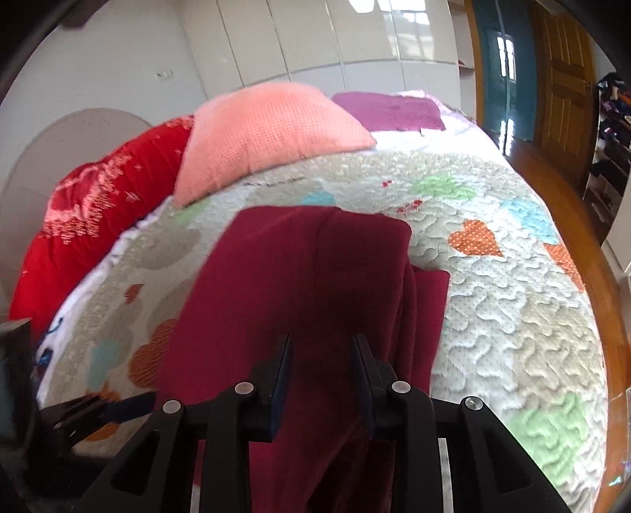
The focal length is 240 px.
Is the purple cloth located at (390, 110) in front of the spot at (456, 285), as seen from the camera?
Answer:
No.
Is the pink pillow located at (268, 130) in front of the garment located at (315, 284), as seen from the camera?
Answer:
No.
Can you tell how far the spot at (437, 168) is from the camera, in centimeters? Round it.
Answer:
~32 cm.
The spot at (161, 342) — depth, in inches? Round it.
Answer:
~9 in.
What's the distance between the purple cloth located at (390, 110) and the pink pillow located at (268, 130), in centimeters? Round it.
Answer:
~38 cm.
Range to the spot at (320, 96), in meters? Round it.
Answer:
~0.41 m.
